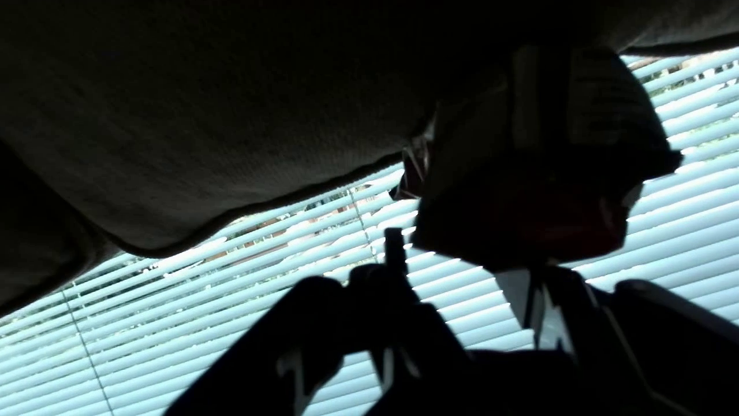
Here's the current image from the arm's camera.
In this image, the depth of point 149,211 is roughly 24.6 cm.
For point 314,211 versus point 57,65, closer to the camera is point 57,65.
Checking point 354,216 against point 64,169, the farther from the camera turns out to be point 354,216.
